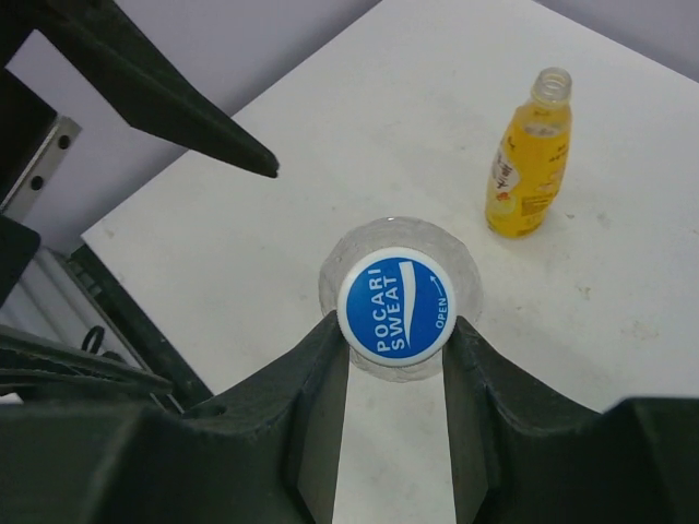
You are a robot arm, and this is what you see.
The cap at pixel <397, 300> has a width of 28 mm.
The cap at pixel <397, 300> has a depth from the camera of 112 mm.
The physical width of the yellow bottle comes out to 62 mm.
